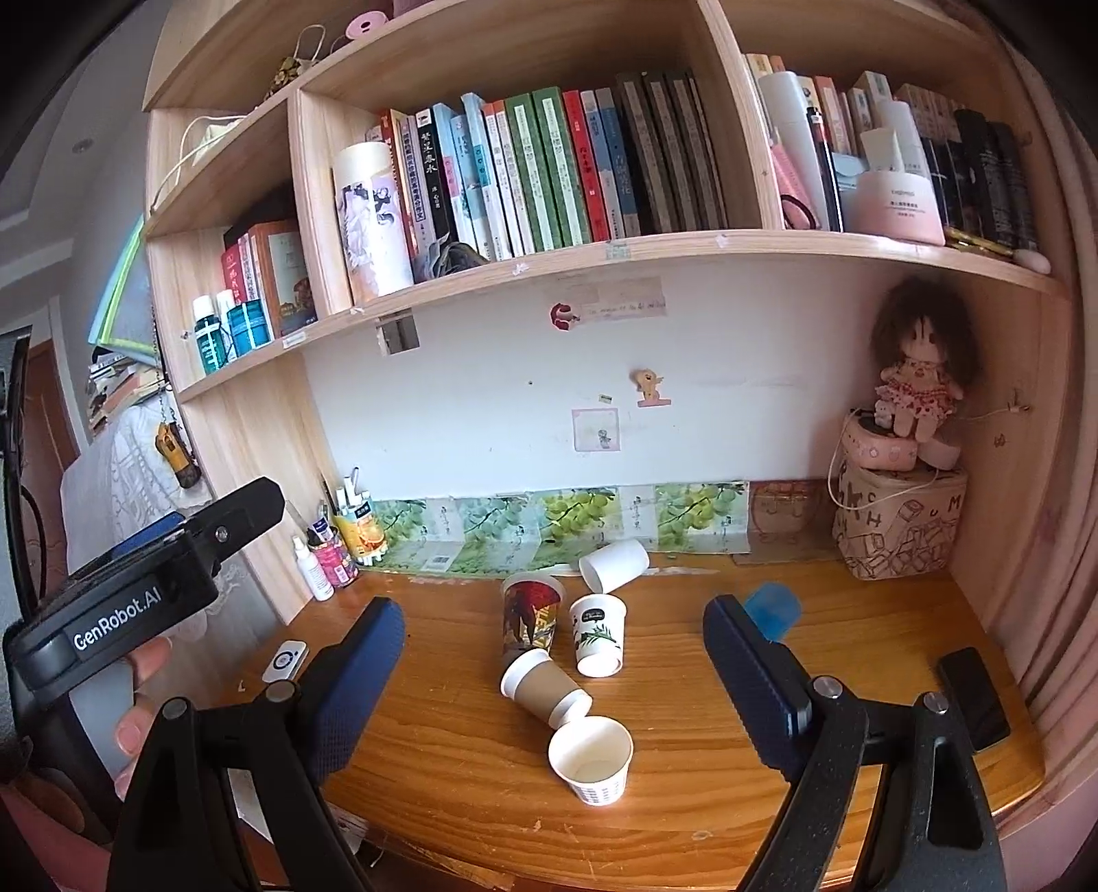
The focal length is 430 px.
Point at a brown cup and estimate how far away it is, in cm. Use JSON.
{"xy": [545, 687], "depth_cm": 41.2}
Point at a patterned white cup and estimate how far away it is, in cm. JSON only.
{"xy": [591, 759], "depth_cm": 34.2}
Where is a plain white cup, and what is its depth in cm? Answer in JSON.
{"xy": [615, 565], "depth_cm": 59.6}
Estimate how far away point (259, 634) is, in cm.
65.0
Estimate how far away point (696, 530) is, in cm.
68.5
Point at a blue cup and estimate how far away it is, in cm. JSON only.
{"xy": [775, 608], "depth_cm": 44.1}
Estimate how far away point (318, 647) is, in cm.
58.9
